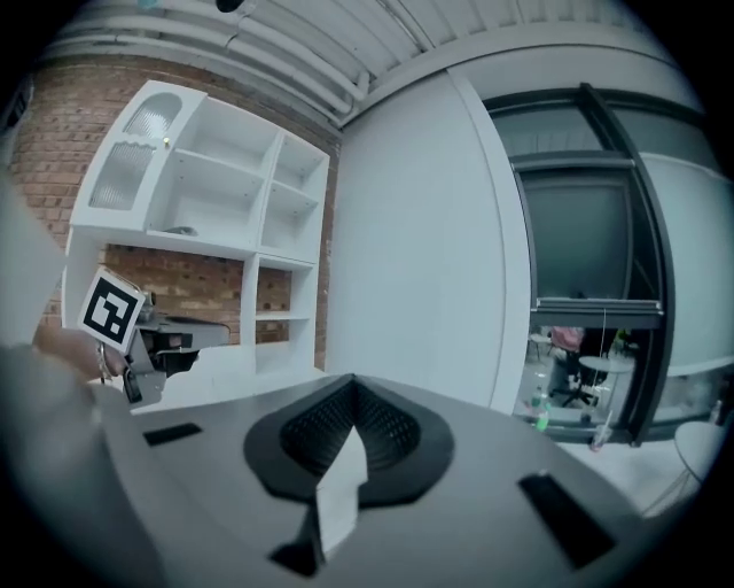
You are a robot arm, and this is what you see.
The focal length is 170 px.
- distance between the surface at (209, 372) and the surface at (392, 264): 95.9 cm
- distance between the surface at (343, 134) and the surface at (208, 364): 192.1 cm
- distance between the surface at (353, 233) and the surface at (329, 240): 24.6 cm
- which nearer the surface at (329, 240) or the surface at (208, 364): the surface at (208, 364)
